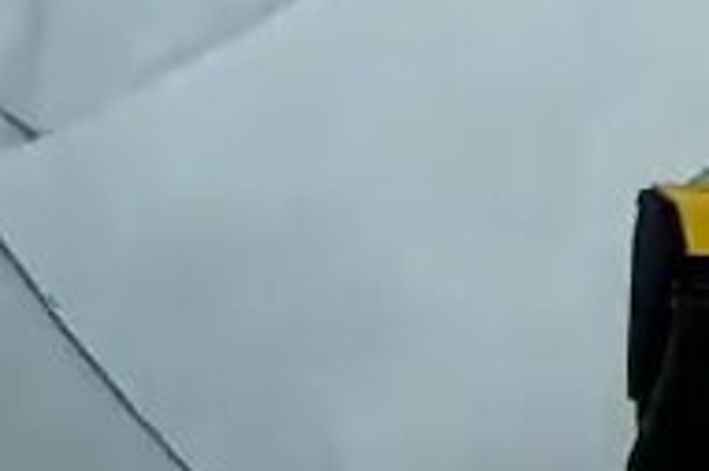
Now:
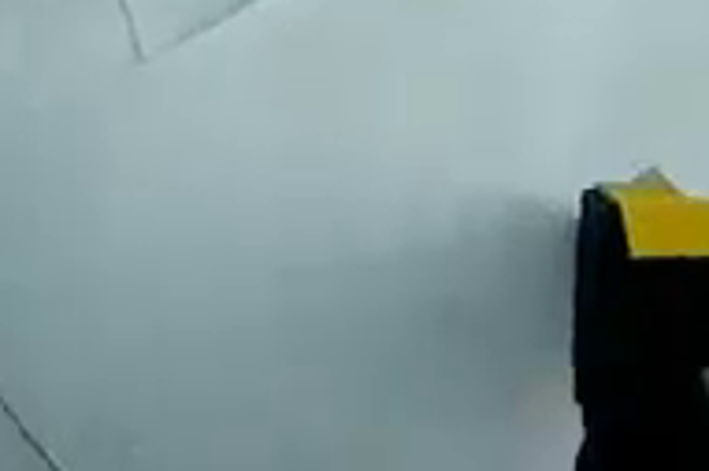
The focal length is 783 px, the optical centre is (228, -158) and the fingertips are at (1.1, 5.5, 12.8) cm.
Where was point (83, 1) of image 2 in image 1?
[128, 13]
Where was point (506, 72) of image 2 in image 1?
[494, 85]
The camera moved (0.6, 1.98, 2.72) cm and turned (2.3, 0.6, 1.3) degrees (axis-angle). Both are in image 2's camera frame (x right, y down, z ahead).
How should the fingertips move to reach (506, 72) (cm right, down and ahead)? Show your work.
In image 1: (494, 85)
Lens distortion: too large to triangulate
Depth ~ 14.8 cm
Right of the camera ~ 5.7 cm
Down from the camera ~ 4.7 cm
From the fingertips = (right, down, depth) - fingertips = (5.7, 4.7, 14.8) - (1.1, 5.5, 12.8) = (4.6, -0.8, 2.0) cm
Between the fingers? no
